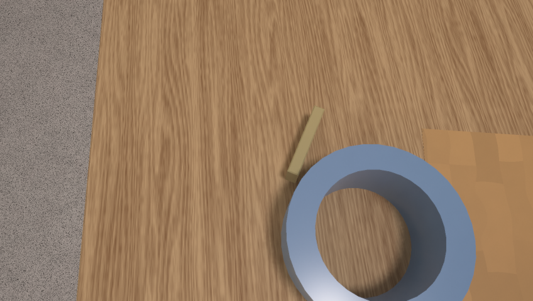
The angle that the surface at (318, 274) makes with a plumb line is 90 degrees.
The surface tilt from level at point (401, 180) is 90 degrees.
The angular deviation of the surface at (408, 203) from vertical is 0 degrees.
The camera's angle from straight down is 20 degrees.
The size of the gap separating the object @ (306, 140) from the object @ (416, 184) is 5mm.
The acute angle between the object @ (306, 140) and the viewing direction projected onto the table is 19 degrees.
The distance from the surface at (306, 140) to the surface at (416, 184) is 77mm.
